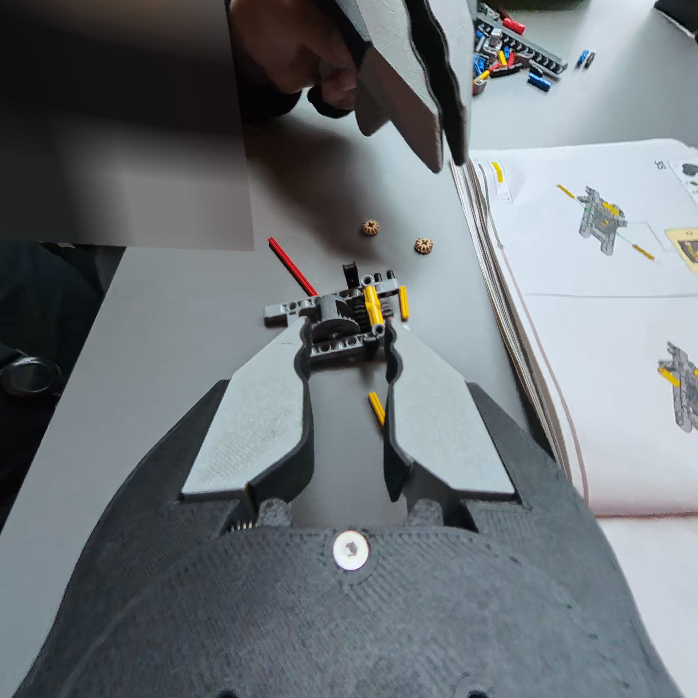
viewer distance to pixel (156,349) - 18.3 cm
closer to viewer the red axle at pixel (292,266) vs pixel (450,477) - pixel (450,477)
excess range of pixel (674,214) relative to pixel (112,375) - 3.9 cm
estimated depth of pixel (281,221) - 22.2 cm
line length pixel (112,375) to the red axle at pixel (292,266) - 12.9 cm
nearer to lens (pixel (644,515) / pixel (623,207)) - pixel (644,515)
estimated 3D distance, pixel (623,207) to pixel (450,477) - 27.4 cm
